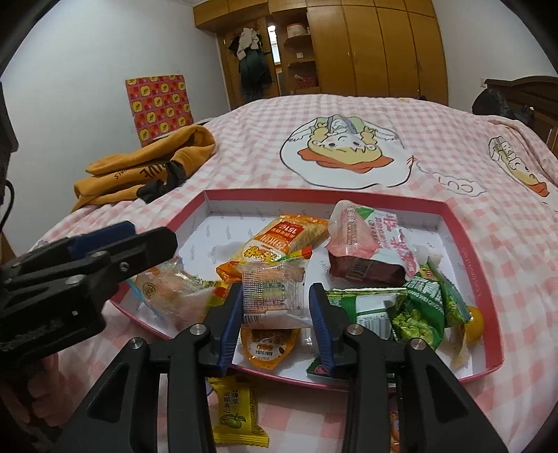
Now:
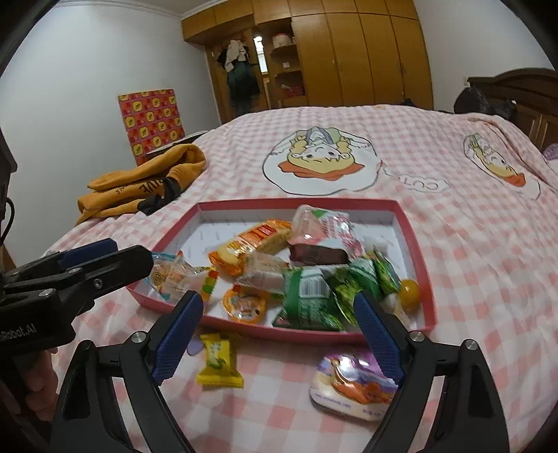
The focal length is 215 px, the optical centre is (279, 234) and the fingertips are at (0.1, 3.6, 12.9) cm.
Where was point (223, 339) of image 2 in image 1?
[240, 385]
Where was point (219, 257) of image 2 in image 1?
[233, 269]
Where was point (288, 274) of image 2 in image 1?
[335, 299]
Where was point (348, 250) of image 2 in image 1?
[405, 266]
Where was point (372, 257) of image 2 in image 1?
[429, 274]
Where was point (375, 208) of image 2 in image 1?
[418, 209]
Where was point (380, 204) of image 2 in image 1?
[425, 205]
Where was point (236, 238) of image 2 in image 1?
[255, 241]
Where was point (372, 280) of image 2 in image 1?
[439, 310]
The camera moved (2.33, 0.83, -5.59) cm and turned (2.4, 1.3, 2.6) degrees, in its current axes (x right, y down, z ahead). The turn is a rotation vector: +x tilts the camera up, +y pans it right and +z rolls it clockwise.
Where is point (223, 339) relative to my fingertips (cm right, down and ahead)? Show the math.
Match in image 1: (240, 385)
Lens distortion: too large to triangulate
Depth by eye ≈ 14.9 cm
Right of the camera ≈ -4.4 cm
Down from the camera ≈ 8.2 cm
Offset = (right, down, depth) - fingertips = (-4.4, 8.2, 14.9) - (0.1, 3.6, 12.9) = (-4.5, 4.6, 2.0) cm
Is that point where the fingertips would close? no
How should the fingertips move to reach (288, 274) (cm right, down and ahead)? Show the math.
Match in image 1: (335, 299)
Lens distortion: small
Corrected for the turn = (335, 299) rotated by (-2.4, -1.3, -2.6) degrees = (334, 306)
Shift in x = 334 - 288 = 46 px
Pixels from centre = 334 - 279 = 55 px
Depth = (focal length × move right - pixels from centre × move ahead) / shift = (215 × 2.33 - 55 × (-5.59)) / 46 = (500.95 - (-307.45)) / 46 = 808.4 / 46 = 17.6 cm
Right of the camera = (x - centre x) × depth / focal length = (288 - 279) × 17.6 / 215 = 0.7 cm
Down from the camera = (y - centre y) × depth / focal length = (274 - 234) × 17.6 / 215 = 3.3 cm
Offset = (right, down, depth) - fingertips = (0.7, 3.3, 17.6) - (0.1, 3.6, 12.9) = (0.6, -0.3, 4.7) cm
Is that point where the fingertips would close? no
